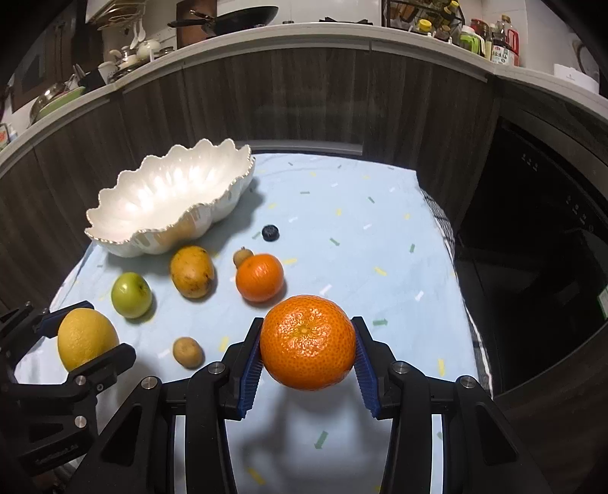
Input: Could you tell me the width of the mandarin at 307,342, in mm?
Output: 42 millimeters.
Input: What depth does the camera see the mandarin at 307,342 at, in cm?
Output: 8.8 centimeters.
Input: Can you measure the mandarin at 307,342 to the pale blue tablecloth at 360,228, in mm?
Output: 228 millimeters.
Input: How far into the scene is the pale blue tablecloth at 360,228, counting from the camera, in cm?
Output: 29.3 centimeters.
